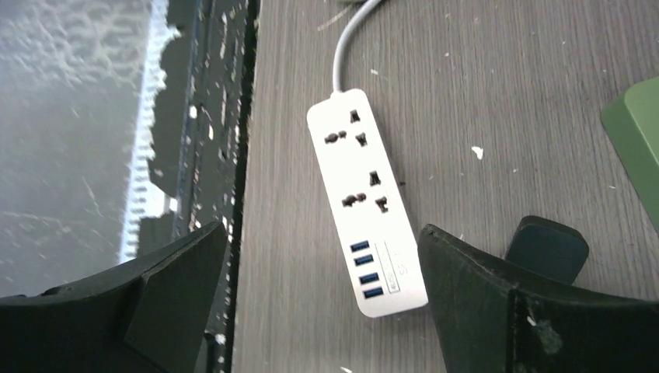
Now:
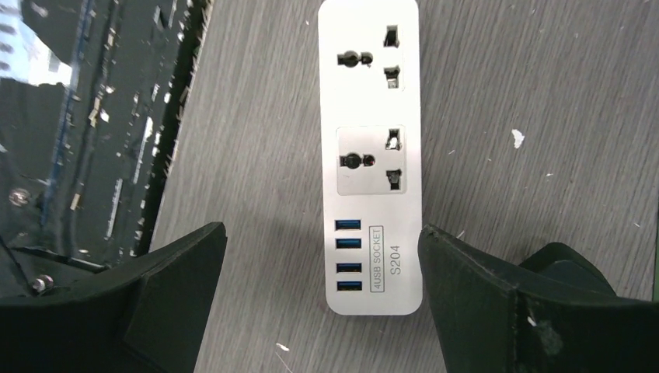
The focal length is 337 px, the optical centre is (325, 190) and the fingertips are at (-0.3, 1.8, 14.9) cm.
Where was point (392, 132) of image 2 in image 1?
[372, 174]
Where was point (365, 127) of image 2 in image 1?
[353, 176]
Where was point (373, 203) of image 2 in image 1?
[373, 226]
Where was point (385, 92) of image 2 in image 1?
[360, 150]
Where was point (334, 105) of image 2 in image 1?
[329, 168]
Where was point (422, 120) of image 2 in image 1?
[395, 161]
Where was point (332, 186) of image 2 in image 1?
[342, 222]
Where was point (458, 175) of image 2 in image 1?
[442, 192]
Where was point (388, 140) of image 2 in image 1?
[371, 180]
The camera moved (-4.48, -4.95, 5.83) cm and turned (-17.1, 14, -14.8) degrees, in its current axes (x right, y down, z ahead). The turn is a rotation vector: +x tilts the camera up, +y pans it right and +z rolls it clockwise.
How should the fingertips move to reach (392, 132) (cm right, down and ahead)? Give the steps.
Match in image 1: (372, 174)
Lens distortion: small
Corrected for the turn = (372, 174) rotated by (17.1, -14, 14.8) degrees = (306, 72)
Shift in x = 306 - 392 = -86 px
Pixels from centre = 306 - 325 = -19 px
Depth = (focal length · move right - pixels from centre · move ahead) / shift = (337 · (-4.48) - (-19) · 5.83) / (-86) = (-1509.76 - (-110.77)) / (-86) = -1398.99 / (-86) = 16.3 cm
Right of the camera = (x - centre x) · depth / focal length = (392 - 325) · 16.3 / 337 = 3.2 cm
Down from the camera = (y - centre y) · depth / focal length = (132 - 190) · 16.3 / 337 = -2.8 cm
Offset = (right, down, depth) - fingertips = (3.2, -2.8, 16.3) - (-0.3, 1.8, 14.9) = (3.5, -4.6, 1.4) cm
Between the fingers? no
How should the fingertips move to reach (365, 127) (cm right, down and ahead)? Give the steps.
Match in image 1: (353, 176)
Lens distortion: small
Corrected for the turn = (353, 176) rotated by (17.1, -14, 14.8) degrees = (286, 68)
Shift in x = 286 - 365 = -79 px
Pixels from centre = 286 - 325 = -39 px
Depth = (focal length · move right - pixels from centre · move ahead) / shift = (337 · (-4.48) - (-39) · 5.83) / (-79) = (-1509.76 - (-227.37)) / (-79) = -1282.39 / (-79) = 16.2 cm
Right of the camera = (x - centre x) · depth / focal length = (365 - 325) · 16.2 / 337 = 1.9 cm
Down from the camera = (y - centre y) · depth / focal length = (127 - 190) · 16.2 / 337 = -3.0 cm
Offset = (right, down, depth) - fingertips = (1.9, -3.0, 16.2) - (-0.3, 1.8, 14.9) = (2.2, -4.8, 1.3) cm
Between the fingers? no
